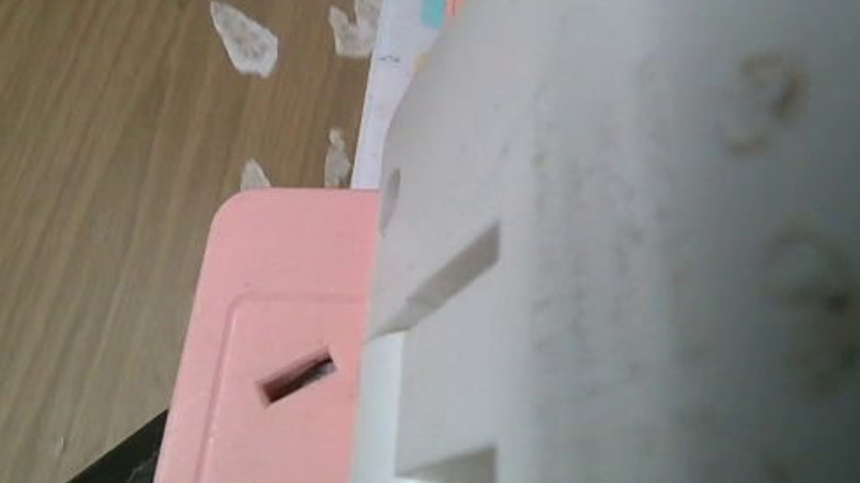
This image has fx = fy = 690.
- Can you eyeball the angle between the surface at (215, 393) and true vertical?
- 87 deg
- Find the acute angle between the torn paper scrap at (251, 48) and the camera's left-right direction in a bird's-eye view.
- 48 deg
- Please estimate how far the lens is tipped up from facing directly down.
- 25 deg
